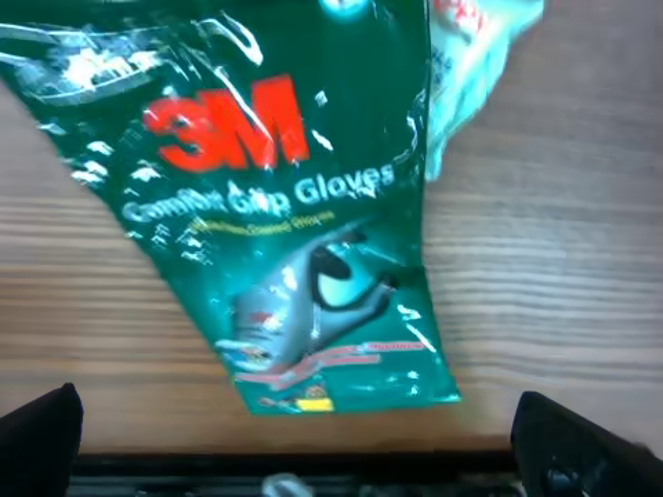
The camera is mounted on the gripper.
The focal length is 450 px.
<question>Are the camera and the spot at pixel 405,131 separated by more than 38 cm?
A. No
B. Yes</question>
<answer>A</answer>
